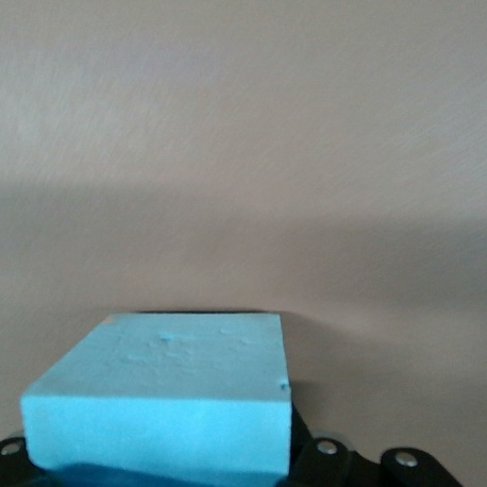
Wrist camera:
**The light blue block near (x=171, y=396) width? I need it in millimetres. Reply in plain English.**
The width across the light blue block near (x=171, y=396) works out to 61 millimetres.

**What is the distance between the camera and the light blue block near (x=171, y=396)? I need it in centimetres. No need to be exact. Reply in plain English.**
The range from the camera to the light blue block near (x=171, y=396) is 9 centimetres.

